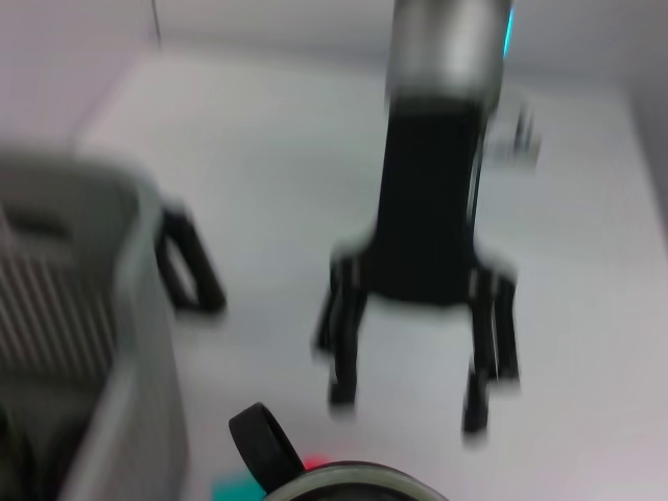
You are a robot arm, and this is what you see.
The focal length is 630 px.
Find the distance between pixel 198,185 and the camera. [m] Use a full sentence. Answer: Looking through the camera, pixel 198,185 is about 0.607 meters away.
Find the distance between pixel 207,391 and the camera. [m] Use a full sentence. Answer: Looking through the camera, pixel 207,391 is about 0.448 meters away.
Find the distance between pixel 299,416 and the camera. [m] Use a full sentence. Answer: Looking through the camera, pixel 299,416 is about 0.435 meters away.
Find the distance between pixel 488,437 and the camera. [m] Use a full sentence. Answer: Looking through the camera, pixel 488,437 is about 0.423 meters away.
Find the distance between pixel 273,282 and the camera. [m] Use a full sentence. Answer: Looking through the camera, pixel 273,282 is about 0.521 meters away.
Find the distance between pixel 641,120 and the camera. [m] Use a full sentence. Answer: Looking through the camera, pixel 641,120 is about 0.772 meters away.
